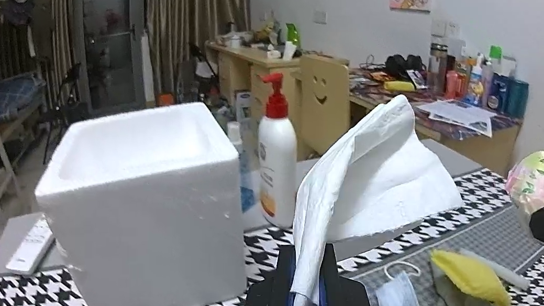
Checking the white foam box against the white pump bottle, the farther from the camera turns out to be the white pump bottle.
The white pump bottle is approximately 2.0 in in width.
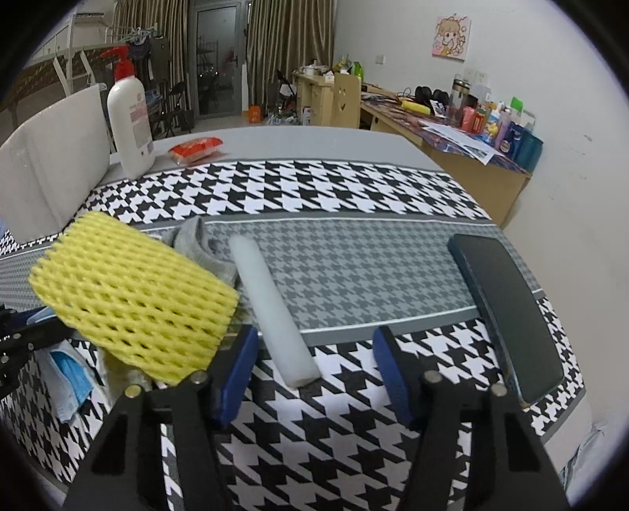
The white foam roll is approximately 0.7 in in width.
